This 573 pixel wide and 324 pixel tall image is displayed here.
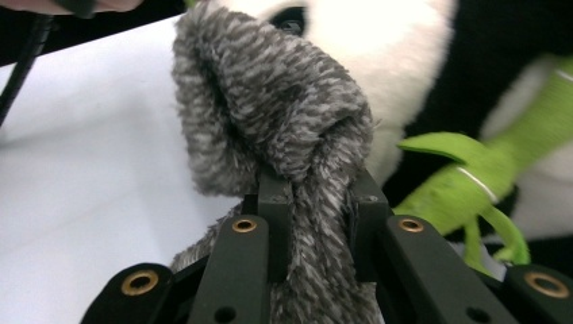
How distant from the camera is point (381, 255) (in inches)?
2.88

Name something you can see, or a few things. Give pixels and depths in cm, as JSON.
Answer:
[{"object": "fuzzy grey knit cloth", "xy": [270, 114], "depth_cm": 8.7}]

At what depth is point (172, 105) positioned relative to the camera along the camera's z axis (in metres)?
0.308

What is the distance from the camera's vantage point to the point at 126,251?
215 mm

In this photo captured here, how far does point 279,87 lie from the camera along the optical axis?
83mm

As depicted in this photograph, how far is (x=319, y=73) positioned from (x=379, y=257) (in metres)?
0.052

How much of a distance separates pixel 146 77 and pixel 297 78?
316mm

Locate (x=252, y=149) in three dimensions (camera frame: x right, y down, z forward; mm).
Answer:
(-11, -4, 98)

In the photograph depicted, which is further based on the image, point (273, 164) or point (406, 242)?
point (273, 164)

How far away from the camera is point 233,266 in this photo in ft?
0.192

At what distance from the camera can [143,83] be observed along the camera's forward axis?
0.334m

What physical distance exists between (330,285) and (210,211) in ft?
0.551

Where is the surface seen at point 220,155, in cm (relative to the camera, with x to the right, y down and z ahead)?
(-2.1, -0.2, 9.6)

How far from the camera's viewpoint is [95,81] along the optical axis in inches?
13.45

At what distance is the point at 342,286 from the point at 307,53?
6.4cm

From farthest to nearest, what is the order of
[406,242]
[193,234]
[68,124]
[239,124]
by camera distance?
[68,124] > [193,234] > [239,124] > [406,242]

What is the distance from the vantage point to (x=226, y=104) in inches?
3.68

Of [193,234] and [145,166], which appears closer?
[193,234]
